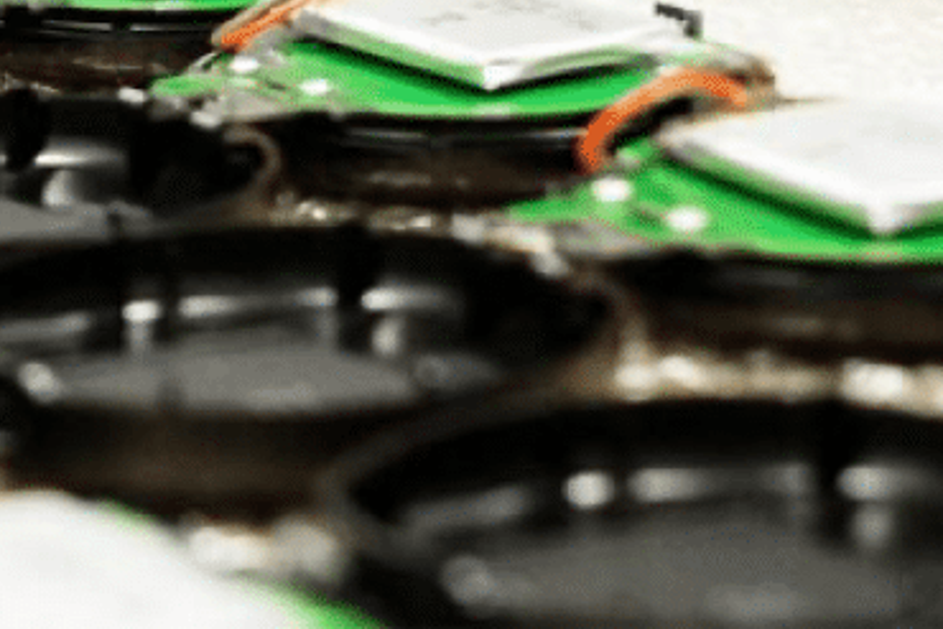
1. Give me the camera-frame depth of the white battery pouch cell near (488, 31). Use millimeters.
763 millimeters.
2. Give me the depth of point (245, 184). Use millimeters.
705 millimeters.
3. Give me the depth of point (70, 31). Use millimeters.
810 millimeters.
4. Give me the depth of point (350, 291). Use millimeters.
674 millimeters.
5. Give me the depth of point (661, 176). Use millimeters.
710 millimeters.
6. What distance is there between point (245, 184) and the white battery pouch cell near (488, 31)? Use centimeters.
7.5 centimeters.
